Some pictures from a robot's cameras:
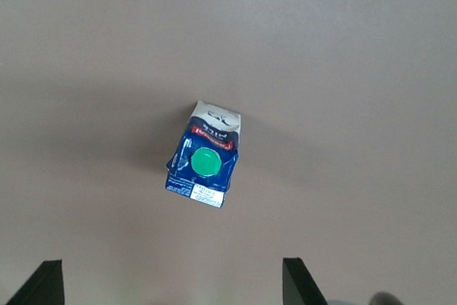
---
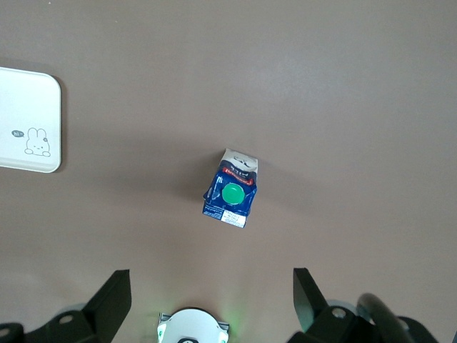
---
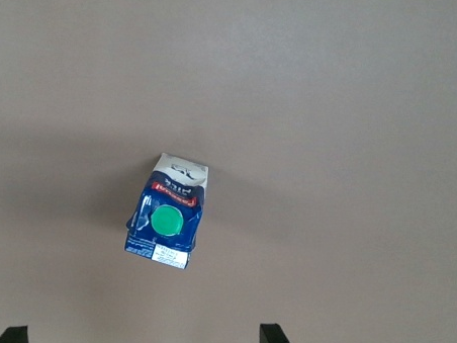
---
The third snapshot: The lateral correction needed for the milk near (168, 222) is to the right.
